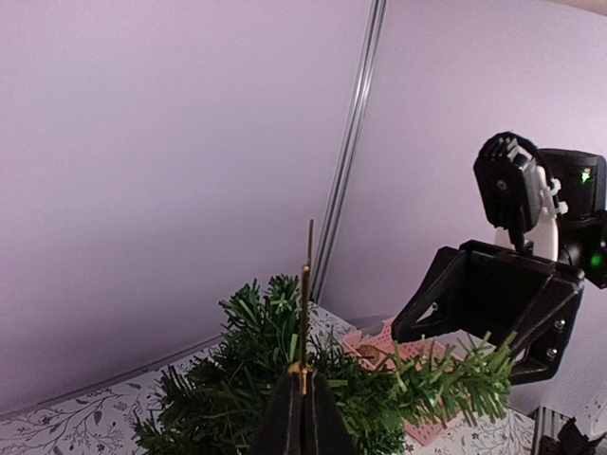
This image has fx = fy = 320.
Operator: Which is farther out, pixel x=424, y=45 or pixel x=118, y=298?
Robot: I'd go with pixel x=424, y=45.
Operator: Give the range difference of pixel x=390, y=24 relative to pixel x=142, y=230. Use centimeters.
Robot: Just about 24.6 cm.
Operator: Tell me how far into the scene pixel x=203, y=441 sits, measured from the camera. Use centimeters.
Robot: It's roughly 14.2 cm from the lens.
